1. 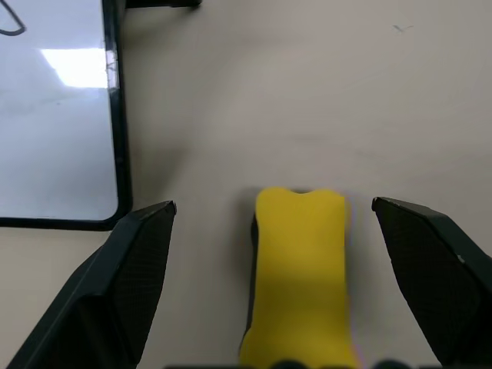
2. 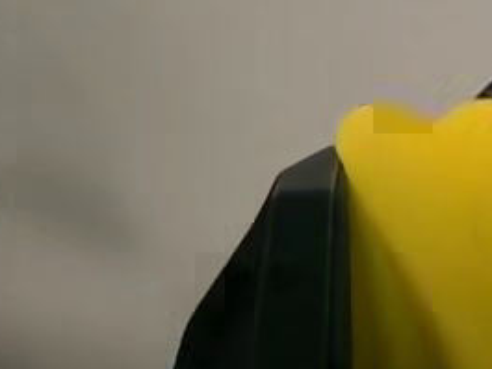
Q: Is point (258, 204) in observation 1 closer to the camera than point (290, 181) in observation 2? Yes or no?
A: No
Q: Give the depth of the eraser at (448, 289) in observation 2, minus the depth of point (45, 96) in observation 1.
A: -3.2 centimetres
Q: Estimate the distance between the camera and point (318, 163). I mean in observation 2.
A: 9.0 centimetres
